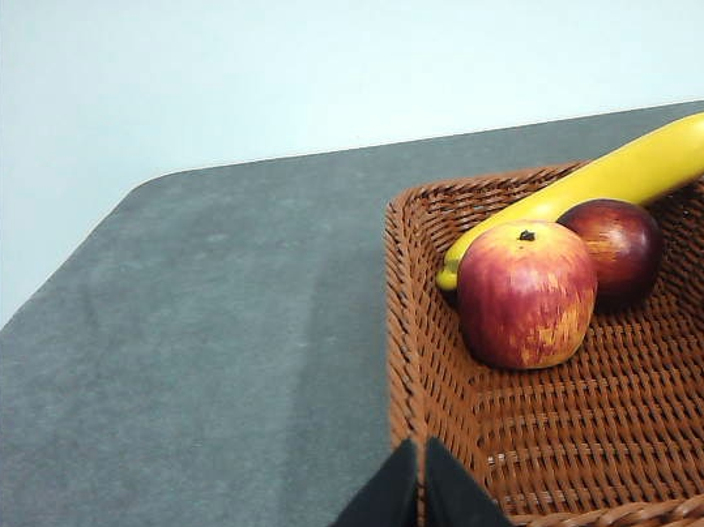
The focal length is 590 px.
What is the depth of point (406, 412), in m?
0.215
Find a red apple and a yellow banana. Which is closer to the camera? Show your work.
Red apple: at (529, 279), depth ≈ 27.0 cm
Yellow banana: at (668, 157), depth ≈ 33.6 cm
Comparison: 27.0 < 33.6
Answer: red apple
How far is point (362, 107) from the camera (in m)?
0.666
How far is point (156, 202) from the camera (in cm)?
63.2
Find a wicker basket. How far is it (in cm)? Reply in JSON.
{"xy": [670, 446], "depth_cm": 25.5}
